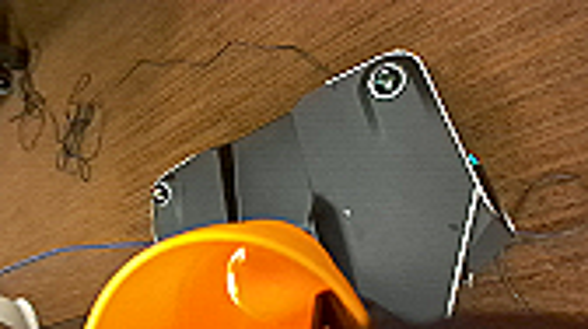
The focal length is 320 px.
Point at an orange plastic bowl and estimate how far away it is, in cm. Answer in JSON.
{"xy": [267, 271], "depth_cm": 16.5}
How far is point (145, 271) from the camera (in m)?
0.136
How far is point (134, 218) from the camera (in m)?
1.104
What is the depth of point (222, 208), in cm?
63.6
